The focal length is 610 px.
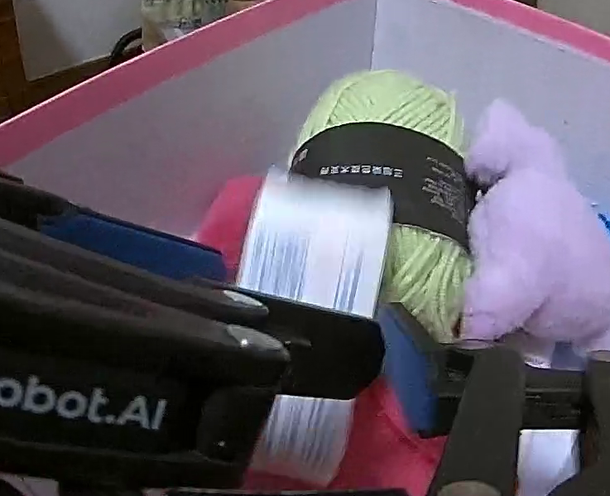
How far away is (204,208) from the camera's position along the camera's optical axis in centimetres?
29.2

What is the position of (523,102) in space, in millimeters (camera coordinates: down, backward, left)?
(-72, -296, -112)

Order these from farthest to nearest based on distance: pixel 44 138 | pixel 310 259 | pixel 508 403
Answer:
pixel 44 138
pixel 310 259
pixel 508 403

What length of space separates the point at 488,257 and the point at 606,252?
53 mm

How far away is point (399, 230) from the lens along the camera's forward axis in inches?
8.02

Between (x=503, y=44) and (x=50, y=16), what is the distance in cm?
139.8

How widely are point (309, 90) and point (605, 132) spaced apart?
15.3cm

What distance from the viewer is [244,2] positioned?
107.4 cm

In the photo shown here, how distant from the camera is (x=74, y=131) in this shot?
0.21m

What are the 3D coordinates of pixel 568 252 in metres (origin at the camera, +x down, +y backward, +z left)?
(0.003, -0.197, -0.089)

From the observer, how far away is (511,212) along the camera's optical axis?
20.7cm

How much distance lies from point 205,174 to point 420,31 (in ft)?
0.46

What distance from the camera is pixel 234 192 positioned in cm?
28.3

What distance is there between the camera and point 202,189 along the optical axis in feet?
0.93

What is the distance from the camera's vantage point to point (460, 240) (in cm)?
20.9

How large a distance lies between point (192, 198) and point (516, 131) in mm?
146

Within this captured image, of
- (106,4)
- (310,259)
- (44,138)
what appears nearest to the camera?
(310,259)

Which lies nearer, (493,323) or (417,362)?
(417,362)

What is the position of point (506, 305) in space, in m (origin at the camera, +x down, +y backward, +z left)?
(0.019, -0.183, -0.062)

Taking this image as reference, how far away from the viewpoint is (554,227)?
0.660 feet

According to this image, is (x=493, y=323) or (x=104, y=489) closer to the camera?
(x=104, y=489)

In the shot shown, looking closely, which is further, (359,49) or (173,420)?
(359,49)

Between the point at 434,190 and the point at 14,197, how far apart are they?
138mm
